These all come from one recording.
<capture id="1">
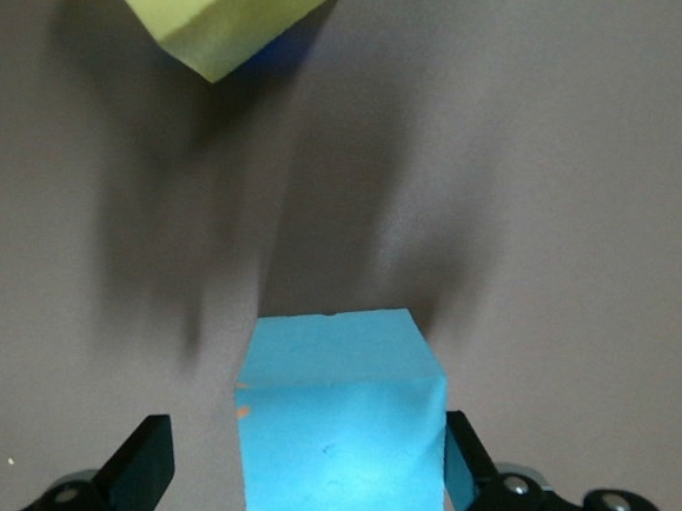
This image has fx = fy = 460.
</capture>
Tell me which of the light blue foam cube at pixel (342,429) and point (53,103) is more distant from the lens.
point (53,103)
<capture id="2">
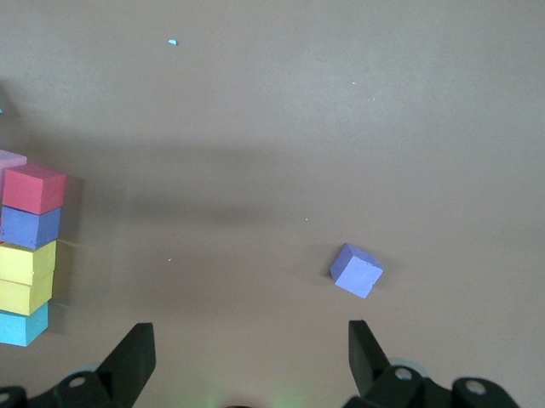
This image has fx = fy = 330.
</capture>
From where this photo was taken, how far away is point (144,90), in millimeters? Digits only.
524
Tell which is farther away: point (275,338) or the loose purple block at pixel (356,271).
point (275,338)
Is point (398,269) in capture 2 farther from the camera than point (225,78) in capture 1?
yes
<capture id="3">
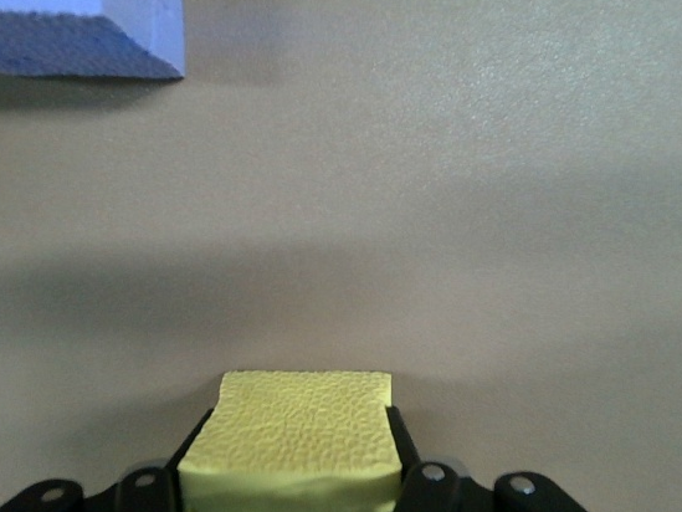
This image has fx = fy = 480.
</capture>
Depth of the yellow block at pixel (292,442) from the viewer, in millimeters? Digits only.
122
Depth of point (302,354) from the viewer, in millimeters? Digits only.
168
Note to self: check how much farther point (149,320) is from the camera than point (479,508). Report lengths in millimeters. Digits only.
59
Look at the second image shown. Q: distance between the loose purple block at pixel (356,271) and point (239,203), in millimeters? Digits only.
225
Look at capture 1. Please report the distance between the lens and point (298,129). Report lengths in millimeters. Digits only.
166
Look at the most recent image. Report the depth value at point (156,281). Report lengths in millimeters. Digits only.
165
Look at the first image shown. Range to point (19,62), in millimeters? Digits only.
156
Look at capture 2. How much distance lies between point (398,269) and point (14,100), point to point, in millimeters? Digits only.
713
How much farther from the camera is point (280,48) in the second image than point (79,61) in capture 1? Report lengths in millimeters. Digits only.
346
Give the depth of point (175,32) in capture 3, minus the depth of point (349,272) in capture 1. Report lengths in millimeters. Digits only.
-34
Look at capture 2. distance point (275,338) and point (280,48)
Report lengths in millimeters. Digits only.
517
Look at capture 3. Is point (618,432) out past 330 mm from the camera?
no
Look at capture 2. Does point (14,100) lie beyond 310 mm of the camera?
yes
